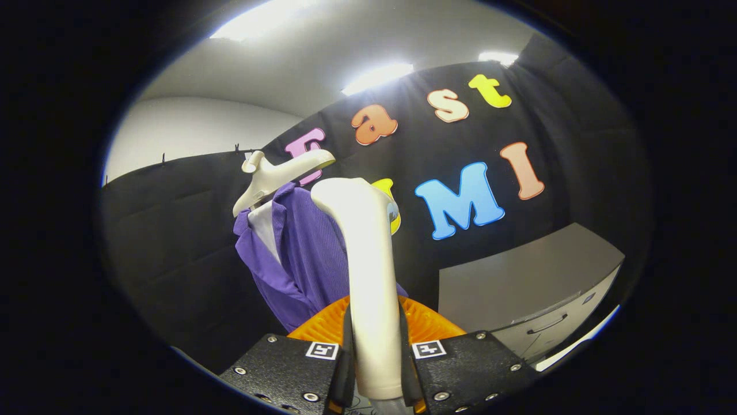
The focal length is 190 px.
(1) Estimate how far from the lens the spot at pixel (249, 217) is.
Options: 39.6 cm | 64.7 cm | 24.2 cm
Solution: 39.6 cm
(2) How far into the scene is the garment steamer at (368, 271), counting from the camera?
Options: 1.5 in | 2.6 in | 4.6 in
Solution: 4.6 in
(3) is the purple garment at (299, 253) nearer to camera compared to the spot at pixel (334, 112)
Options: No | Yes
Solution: Yes
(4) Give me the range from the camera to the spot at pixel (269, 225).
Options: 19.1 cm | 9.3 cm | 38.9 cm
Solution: 38.9 cm
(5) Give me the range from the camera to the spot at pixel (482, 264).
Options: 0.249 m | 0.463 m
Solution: 0.463 m
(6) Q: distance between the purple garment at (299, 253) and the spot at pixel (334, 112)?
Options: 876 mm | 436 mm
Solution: 876 mm
